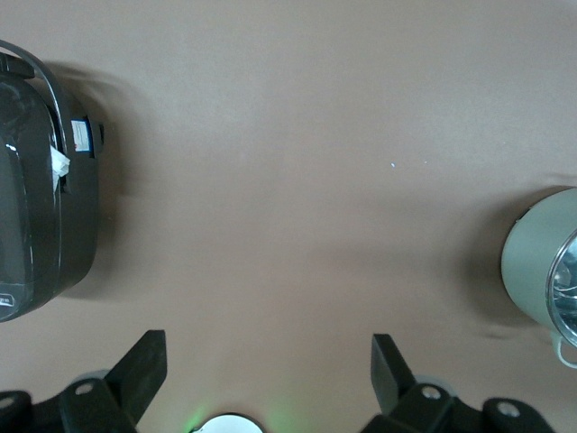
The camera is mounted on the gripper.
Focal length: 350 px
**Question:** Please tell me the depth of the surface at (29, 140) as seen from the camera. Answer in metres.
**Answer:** About 0.440 m

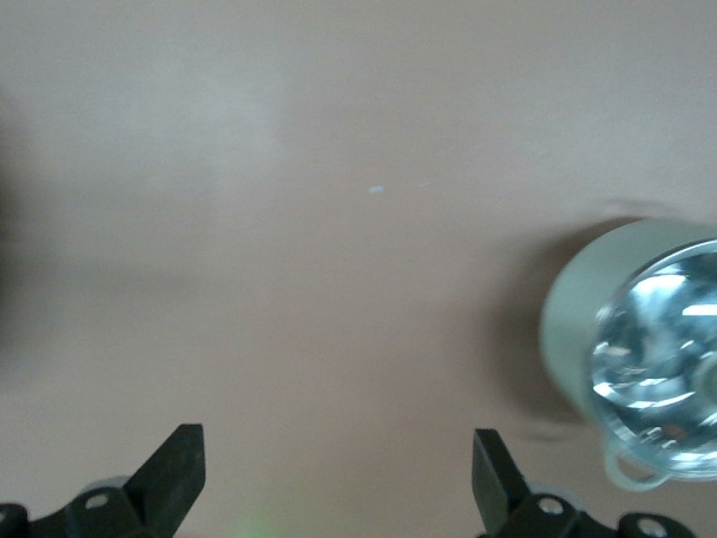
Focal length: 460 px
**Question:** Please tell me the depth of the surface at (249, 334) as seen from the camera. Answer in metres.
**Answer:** About 0.572 m

